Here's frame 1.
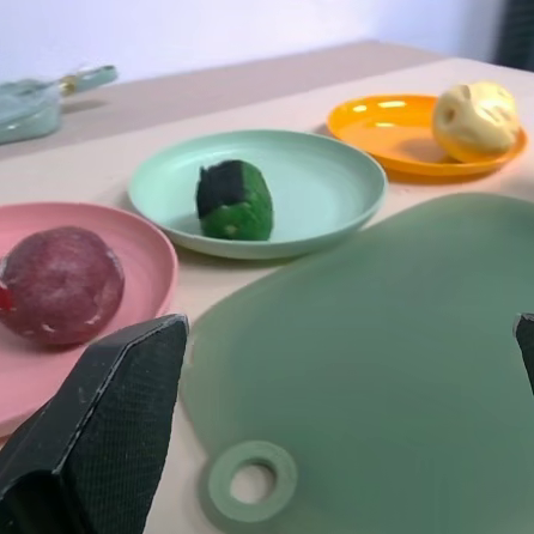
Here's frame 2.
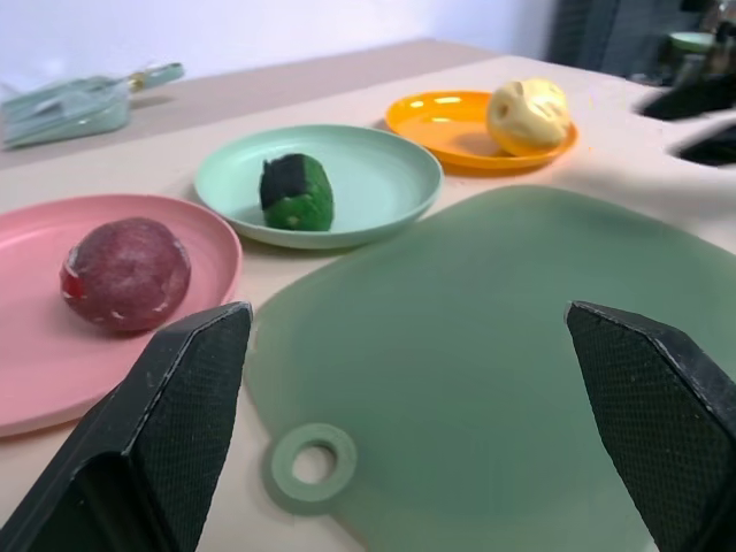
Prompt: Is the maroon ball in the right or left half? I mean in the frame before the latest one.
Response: Left.

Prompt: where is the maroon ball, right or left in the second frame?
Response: Left.

